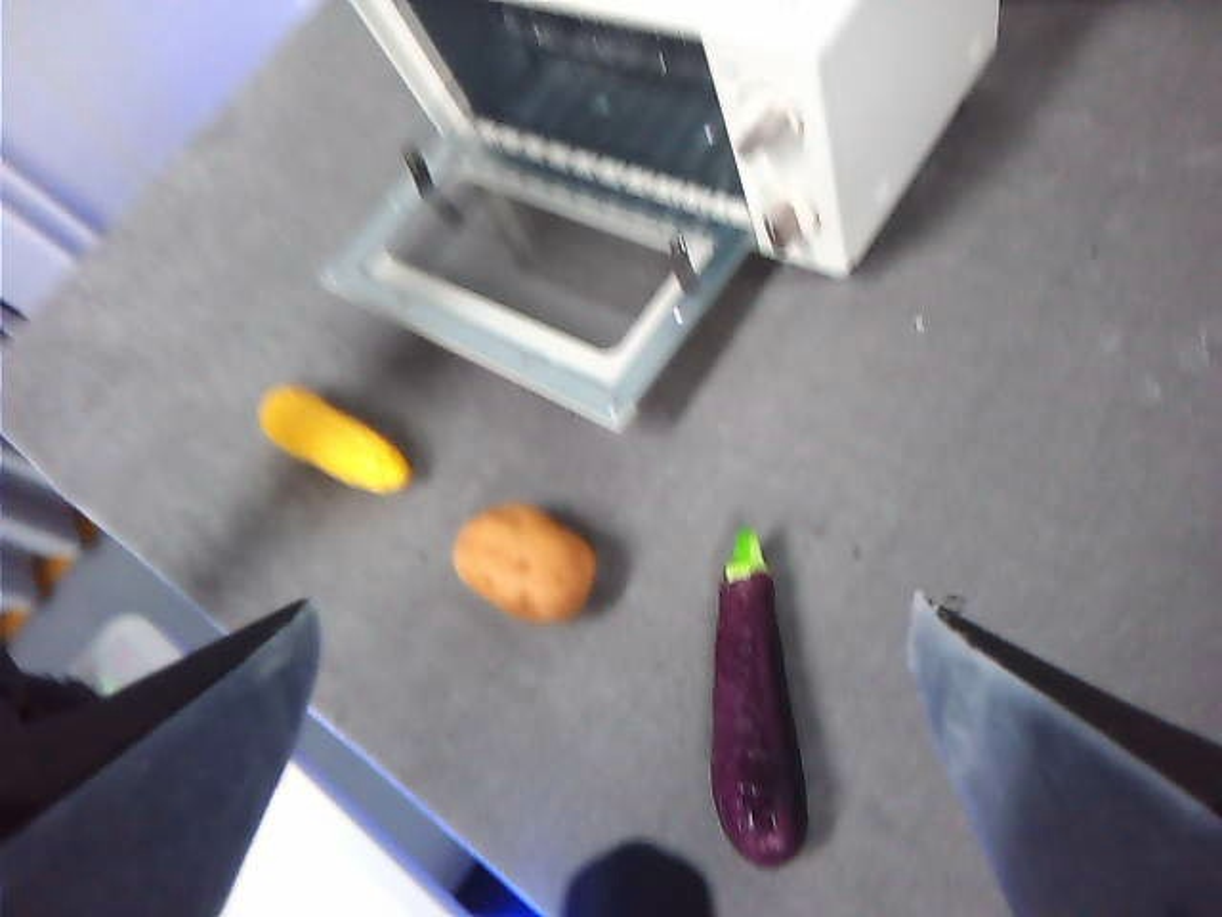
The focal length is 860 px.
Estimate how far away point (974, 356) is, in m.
0.518
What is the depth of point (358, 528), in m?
0.601
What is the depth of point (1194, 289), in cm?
49.5
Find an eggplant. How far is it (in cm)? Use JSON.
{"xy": [755, 709], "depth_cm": 44.0}
